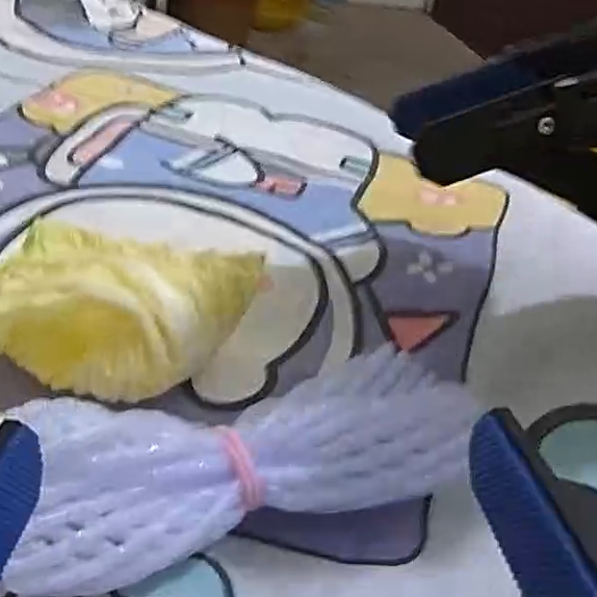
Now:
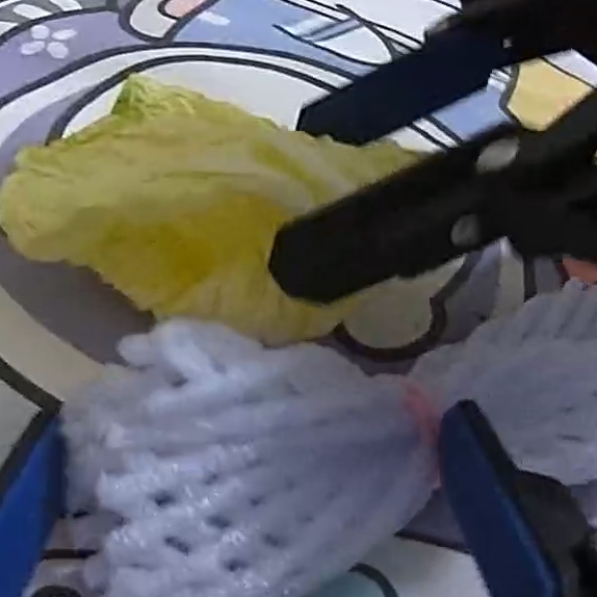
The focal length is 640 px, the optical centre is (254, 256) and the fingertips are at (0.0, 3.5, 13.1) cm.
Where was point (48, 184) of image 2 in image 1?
out of view
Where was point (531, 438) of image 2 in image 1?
[323, 474]
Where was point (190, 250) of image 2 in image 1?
[68, 339]
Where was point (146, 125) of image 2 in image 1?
[43, 255]
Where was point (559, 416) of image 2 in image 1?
[347, 458]
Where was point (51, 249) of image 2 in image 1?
out of view
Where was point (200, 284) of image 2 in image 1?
[77, 362]
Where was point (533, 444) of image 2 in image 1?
[323, 479]
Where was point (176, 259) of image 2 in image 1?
[59, 346]
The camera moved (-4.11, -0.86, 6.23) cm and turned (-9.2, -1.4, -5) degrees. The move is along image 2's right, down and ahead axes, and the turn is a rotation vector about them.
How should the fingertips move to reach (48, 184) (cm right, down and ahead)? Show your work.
Same point in image 1: out of view, so can't triangulate
Depth ≈ 13.0 cm
Right of the camera ≈ -4.4 cm
Down from the camera ≈ -1.5 cm
Offset = (right, down, depth) - fingertips = (-4.4, -1.5, 13.0) - (0.0, 3.5, 13.1) = (-4.4, -5.0, -0.1) cm
Between the fingers? no
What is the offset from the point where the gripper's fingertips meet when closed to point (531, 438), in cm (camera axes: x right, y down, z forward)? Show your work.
Same point in image 1: (323, 474)
Lens distortion: too large to triangulate
Depth ≈ 12.1 cm
Right of the camera ≈ 5.8 cm
Down from the camera ≈ 3.8 cm
Offset = (right, down, depth) - fingertips = (5.8, 3.8, 12.1) - (0.0, 3.5, 13.1) = (5.8, 0.3, -1.0) cm
Between the fingers? no
